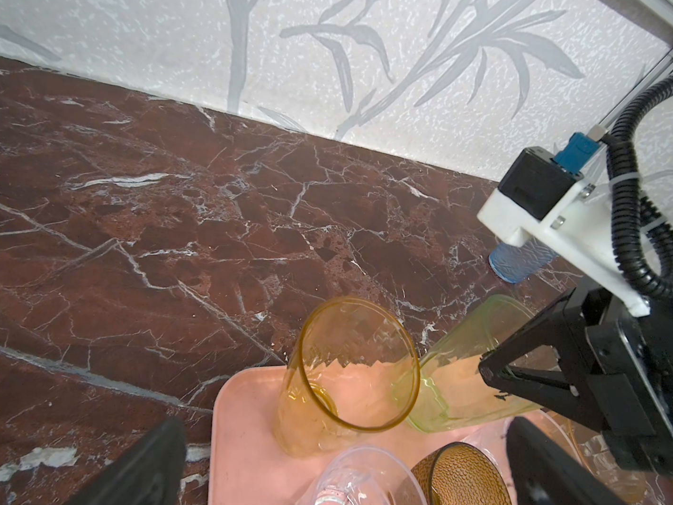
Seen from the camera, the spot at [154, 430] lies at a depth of 8.5 cm.
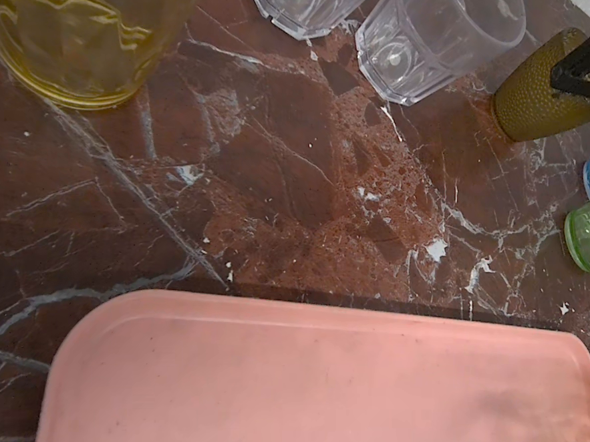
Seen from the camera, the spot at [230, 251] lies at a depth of 23.8 cm.
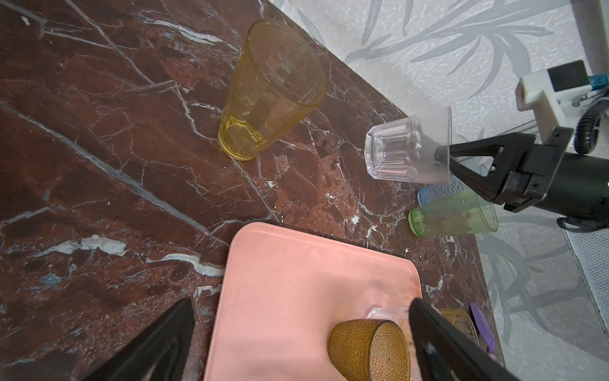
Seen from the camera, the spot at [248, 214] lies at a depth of 27.8 cm.
